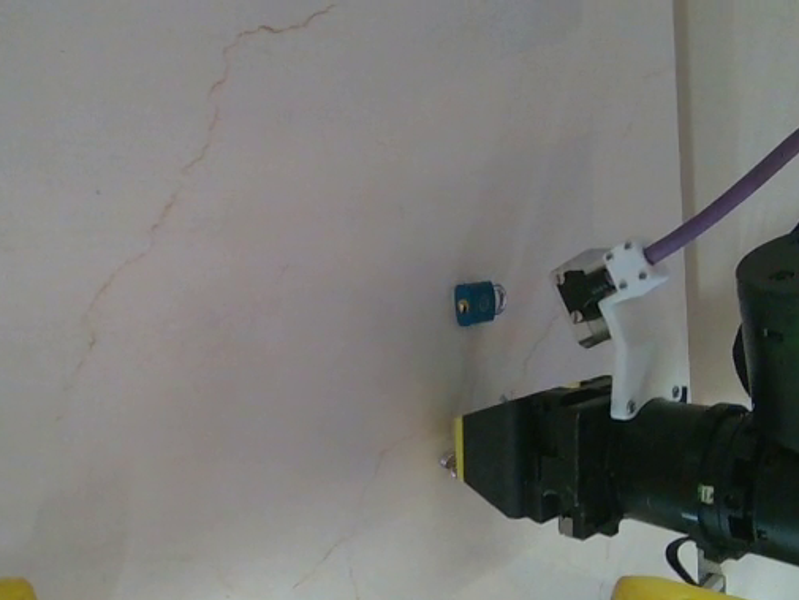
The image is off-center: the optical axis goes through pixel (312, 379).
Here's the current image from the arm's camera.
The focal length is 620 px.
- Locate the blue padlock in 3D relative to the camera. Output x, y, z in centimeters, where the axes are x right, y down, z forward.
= [9.9, -4.4, 36.2]
